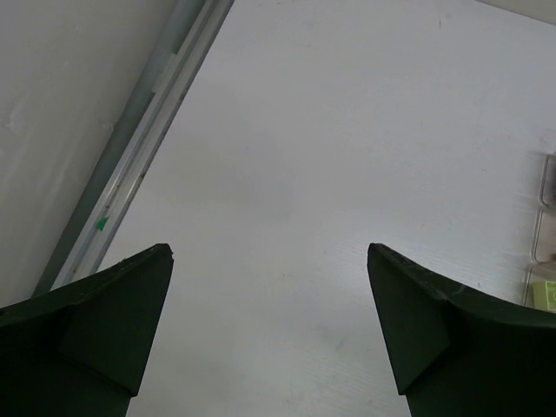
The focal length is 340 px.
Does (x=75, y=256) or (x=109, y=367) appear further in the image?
(x=75, y=256)

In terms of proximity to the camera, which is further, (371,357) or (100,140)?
(100,140)

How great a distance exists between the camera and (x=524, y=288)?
0.395m

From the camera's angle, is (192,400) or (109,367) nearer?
(109,367)

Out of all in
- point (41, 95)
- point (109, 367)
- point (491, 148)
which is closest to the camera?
point (109, 367)

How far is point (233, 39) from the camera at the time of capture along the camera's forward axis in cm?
47.1

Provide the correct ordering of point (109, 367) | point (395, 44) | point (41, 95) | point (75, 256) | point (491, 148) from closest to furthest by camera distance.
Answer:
point (109, 367) < point (41, 95) < point (75, 256) < point (491, 148) < point (395, 44)

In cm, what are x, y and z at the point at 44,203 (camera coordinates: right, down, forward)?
(-28.4, -1.2, 40.5)

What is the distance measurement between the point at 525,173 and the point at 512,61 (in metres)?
0.173

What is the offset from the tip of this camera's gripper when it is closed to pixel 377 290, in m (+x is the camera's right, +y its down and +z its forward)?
(0.044, 0.014, -0.017)

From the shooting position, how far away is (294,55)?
1.536 feet

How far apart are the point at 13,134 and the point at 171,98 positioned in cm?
19.3

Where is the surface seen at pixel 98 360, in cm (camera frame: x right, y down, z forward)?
(-4.9, 3.9, 9.1)

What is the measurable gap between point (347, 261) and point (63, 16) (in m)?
0.395

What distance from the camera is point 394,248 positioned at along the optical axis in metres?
0.401

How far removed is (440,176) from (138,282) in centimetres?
40.7

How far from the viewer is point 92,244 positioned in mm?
414

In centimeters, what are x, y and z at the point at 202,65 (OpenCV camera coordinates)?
(-10.5, -20.0, 45.7)

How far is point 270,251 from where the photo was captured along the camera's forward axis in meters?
0.393

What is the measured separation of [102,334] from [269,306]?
29.5 centimetres

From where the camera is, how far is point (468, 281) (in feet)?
1.294

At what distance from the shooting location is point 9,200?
0.353m

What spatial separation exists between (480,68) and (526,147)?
12.9 cm

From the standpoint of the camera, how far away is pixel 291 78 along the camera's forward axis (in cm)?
45.7

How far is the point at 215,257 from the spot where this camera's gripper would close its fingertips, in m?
0.251

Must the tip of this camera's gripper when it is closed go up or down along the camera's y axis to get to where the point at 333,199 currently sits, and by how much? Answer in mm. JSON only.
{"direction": "up", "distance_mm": 33}

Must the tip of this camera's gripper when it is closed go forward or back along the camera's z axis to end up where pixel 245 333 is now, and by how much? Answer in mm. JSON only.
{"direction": "forward", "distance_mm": 218}
